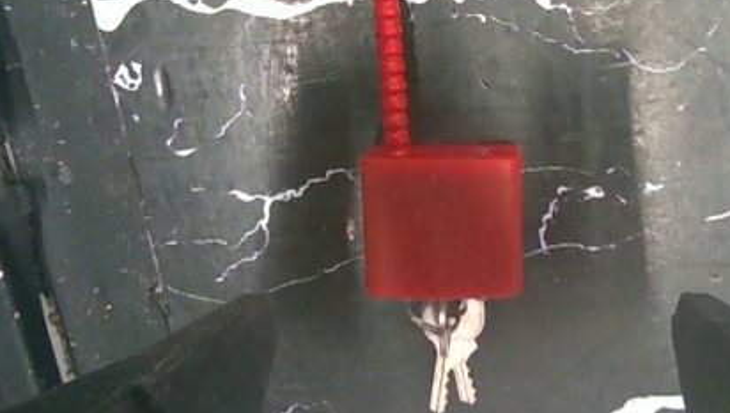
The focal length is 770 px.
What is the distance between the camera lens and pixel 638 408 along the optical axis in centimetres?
18.5

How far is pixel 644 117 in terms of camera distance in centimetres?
16.5

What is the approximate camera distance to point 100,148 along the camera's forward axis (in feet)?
0.608

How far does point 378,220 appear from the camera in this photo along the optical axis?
0.160 meters

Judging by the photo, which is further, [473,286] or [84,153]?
[84,153]

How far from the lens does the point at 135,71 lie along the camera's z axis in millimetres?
176

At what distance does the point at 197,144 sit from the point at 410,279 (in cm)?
5.8

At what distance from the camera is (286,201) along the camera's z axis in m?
0.181

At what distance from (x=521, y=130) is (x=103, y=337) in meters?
0.114

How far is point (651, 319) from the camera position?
178mm

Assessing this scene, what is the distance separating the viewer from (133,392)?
0.099 metres

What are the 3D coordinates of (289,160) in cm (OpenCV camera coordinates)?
(-1.6, -1.0, 17.8)

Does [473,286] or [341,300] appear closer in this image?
[473,286]

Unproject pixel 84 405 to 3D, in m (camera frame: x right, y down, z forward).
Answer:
(-0.032, 0.023, 0.095)

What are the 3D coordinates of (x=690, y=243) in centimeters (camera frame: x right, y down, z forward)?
(7.6, 0.9, 17.1)

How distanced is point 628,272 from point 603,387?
31mm

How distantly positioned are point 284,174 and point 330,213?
0.045 ft

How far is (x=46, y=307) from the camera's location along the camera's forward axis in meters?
0.200

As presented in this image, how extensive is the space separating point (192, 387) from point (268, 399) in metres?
0.086
